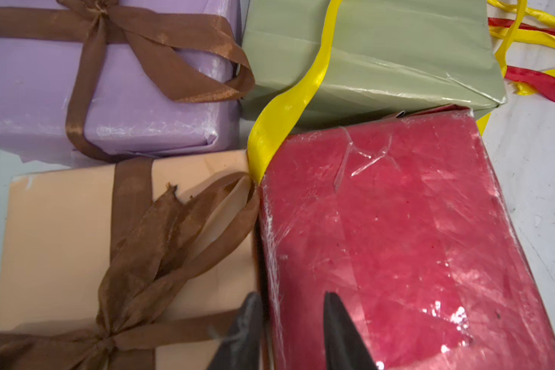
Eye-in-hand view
required lateral move for the lilac box near <7, 114>: Left.
sideways move to the dark red box near <388, 227>: Right: 0.046 meters.
forward gripper travel left to the lilac box near <7, 114>: 0.062 meters.
gripper approach distance the dark red box near <388, 227>: 0.038 meters.
